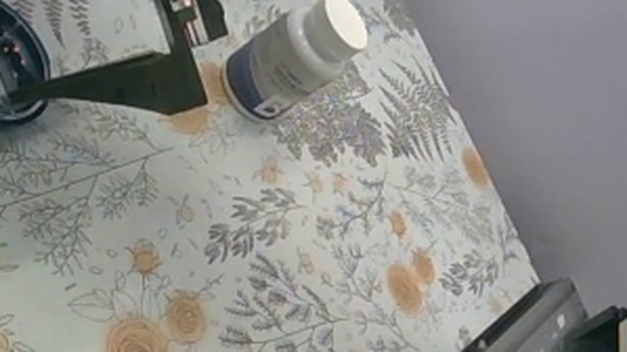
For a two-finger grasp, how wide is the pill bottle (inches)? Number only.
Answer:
1.8
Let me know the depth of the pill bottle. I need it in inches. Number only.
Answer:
19.4
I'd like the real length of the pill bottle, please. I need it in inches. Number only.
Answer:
3.7
